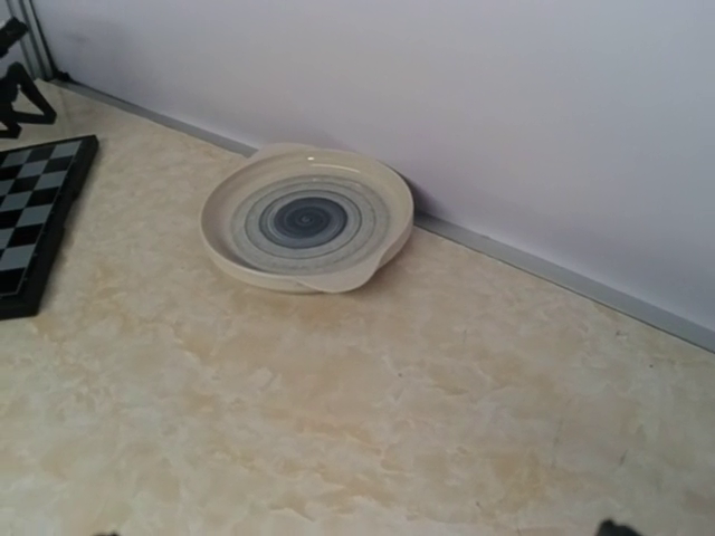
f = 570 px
nearer item, the spot at pixel (202, 491) vs the spot at pixel (373, 180):
the spot at pixel (202, 491)
greater camera distance (the spot at pixel (558, 413), the spot at pixel (66, 233)):
the spot at pixel (66, 233)
measured depth of the spot at pixel (520, 207):
47.4cm
more distant of the spot at pixel (677, 78) / the spot at pixel (434, 139):
the spot at pixel (434, 139)
line length the spot at pixel (202, 491) to the spot at pixel (373, 180):
31.7cm
